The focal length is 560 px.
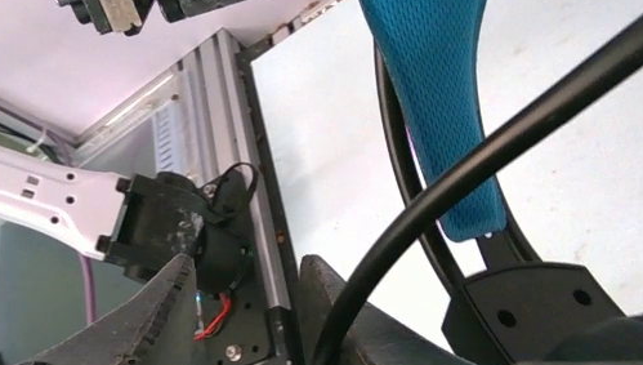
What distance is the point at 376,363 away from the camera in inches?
3.08

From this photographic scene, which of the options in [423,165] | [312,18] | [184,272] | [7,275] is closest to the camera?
[184,272]

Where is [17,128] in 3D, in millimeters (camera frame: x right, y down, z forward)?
(-405, -73, 695)

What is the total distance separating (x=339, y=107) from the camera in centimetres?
53.9

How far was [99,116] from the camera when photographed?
753mm

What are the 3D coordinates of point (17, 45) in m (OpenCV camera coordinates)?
(-0.362, -0.164, 0.623)

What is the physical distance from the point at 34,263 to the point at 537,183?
63.7 centimetres

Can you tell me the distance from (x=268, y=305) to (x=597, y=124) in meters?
0.29

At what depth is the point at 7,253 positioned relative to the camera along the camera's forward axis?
765 mm

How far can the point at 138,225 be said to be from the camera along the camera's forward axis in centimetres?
41.0

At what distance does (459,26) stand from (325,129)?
38.4 centimetres

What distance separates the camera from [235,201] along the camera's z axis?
1.777 ft

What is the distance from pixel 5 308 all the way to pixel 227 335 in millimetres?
419

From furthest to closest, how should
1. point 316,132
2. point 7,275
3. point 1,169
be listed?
point 7,275, point 316,132, point 1,169

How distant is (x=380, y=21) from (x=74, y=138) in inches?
28.47

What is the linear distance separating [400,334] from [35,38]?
0.66m

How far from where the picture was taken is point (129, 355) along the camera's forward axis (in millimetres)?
79

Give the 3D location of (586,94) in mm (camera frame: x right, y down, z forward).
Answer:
(34, -11, 77)

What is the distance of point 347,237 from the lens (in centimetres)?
47.8

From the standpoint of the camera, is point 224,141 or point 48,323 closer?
point 224,141

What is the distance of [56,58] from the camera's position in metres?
0.65

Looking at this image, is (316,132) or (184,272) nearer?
(184,272)
